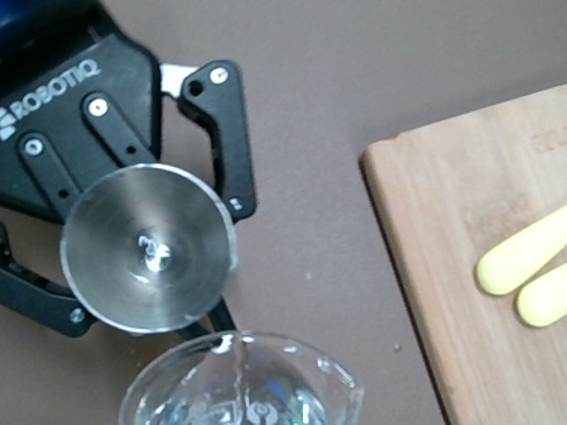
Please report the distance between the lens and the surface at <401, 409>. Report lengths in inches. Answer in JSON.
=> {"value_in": 11.1}
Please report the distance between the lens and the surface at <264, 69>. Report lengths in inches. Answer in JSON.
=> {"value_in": 12.3}
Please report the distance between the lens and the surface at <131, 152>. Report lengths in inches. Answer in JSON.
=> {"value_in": 7.6}
